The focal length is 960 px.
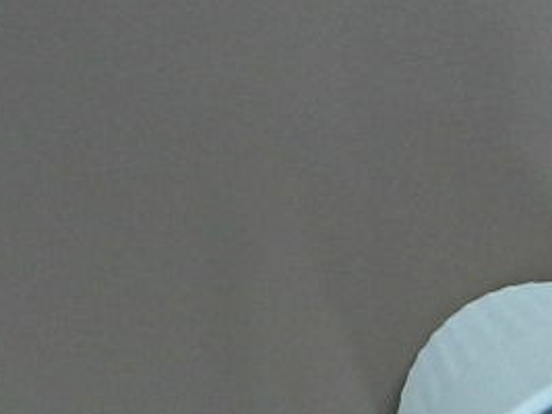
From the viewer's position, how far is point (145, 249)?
253 mm

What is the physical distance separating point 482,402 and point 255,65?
0.345 feet

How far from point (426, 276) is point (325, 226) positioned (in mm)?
29

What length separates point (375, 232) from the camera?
0.816 feet

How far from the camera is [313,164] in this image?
24.8 cm

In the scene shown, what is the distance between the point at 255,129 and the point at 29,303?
0.237 ft

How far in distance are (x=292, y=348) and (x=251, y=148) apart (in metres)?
0.053

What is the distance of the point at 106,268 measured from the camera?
9.98 inches

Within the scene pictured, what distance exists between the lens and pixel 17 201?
253 millimetres

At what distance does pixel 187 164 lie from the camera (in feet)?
0.820

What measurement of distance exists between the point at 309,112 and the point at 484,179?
49 mm

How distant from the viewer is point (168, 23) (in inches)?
9.73

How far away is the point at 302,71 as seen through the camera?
0.246 m

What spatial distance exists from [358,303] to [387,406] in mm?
28

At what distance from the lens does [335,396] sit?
253mm

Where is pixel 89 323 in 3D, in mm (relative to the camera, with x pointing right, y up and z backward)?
(-47, -29, -255)

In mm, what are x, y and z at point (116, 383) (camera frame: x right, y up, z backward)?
(-40, -44, -256)

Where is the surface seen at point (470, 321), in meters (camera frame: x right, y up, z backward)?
(0.048, -0.028, -0.237)
